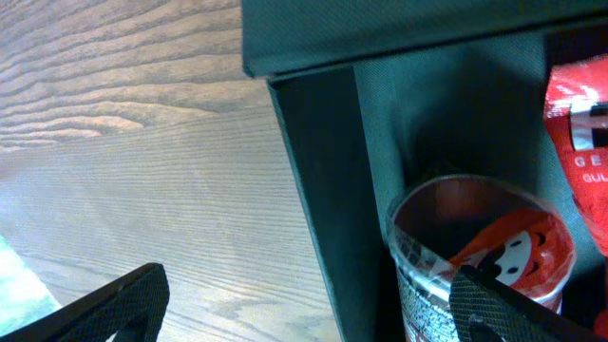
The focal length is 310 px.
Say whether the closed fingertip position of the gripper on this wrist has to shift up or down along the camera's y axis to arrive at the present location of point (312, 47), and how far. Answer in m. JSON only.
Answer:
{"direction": "up", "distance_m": 0.064}

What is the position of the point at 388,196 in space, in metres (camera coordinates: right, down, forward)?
(0.047, 0.014, 0.176)

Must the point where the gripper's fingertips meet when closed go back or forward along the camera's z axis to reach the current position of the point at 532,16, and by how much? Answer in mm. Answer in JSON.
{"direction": "back", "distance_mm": 39}

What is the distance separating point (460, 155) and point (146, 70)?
203 mm

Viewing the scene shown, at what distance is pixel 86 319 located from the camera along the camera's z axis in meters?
0.06

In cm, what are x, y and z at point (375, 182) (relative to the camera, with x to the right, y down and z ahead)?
(3.9, 0.7, 17.5)

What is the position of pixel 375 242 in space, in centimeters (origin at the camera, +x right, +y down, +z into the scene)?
(4.1, 4.2, 18.3)

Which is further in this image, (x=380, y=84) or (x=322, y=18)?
(x=380, y=84)

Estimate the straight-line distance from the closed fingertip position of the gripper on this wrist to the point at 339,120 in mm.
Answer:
66

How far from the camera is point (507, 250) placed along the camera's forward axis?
11.1cm

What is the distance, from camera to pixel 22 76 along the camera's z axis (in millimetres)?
274

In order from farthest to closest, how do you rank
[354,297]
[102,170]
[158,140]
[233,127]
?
[102,170]
[158,140]
[233,127]
[354,297]

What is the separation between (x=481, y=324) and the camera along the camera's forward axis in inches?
3.13

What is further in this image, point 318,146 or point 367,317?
point 367,317

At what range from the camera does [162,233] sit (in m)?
0.31

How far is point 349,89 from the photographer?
5.55 inches

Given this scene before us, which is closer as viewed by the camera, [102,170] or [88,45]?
[88,45]

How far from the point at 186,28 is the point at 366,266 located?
0.17 meters

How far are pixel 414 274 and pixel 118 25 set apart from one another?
0.750ft

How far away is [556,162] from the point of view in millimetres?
133

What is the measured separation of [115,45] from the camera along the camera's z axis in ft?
0.69

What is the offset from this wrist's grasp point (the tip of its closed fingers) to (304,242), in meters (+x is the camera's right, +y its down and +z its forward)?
(0.000, 0.020, 0.135)

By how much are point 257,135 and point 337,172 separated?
0.09 m

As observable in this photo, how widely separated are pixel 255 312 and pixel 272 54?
29.2cm

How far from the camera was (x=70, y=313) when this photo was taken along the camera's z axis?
63mm

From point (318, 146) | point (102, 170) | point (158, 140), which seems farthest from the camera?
point (102, 170)

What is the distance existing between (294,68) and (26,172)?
1.466 ft
